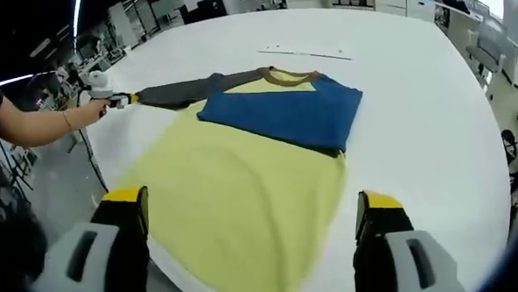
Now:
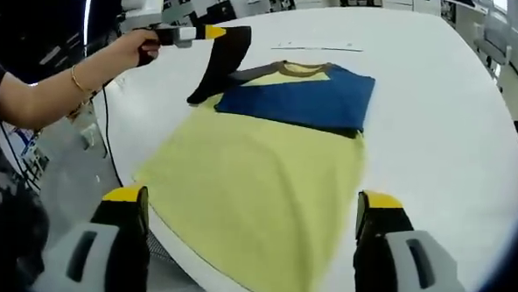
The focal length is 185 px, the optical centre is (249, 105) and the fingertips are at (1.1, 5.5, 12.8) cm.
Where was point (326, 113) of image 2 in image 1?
[310, 129]
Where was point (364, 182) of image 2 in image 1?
[344, 205]
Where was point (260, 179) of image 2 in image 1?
[240, 195]
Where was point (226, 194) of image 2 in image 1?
[207, 208]
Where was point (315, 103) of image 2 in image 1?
[299, 117]
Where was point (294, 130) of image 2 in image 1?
[276, 145]
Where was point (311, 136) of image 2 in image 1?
[293, 153]
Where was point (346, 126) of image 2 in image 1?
[329, 145]
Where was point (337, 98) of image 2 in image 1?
[321, 112]
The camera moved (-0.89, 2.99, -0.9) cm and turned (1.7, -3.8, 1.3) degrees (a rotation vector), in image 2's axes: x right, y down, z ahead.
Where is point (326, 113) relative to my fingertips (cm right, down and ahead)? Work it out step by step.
Match in image 1: (310, 129)
Lens distortion: small
With the camera's turn undone = (310, 129) rotated by (-1.7, 3.8, -1.3) degrees = (325, 134)
Disparity in y = 134 − 113 = 21 px
Pixels from centre = 134 − 105 = 29 px
Depth = (focal length × move down − pixels from centre × move ahead) / disparity = (185 × 2.99 − 29 × (-0.9)) / 21 = (553.15 − (-26.1)) / 21 = 579.25 / 21 = 27.6 cm
Right of the camera ≈ 12.3 cm
Down from the camera ≈ 1.3 cm
From the fingertips = (right, down, depth) − fingertips = (12.3, 1.3, 27.6) − (1.1, 5.5, 12.8) = (11.2, -4.2, 14.8) cm
Between the fingers? no
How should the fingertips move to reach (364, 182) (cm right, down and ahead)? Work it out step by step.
Match in image 1: (344, 205)
Lens distortion: too large to triangulate
Depth by eye ≈ 17.7 cm
Right of the camera ≈ 13.8 cm
Down from the camera ≈ 9.3 cm
From the fingertips = (right, down, depth) − fingertips = (13.8, 9.3, 17.7) − (1.1, 5.5, 12.8) = (12.7, 3.8, 4.9) cm
Between the fingers? no
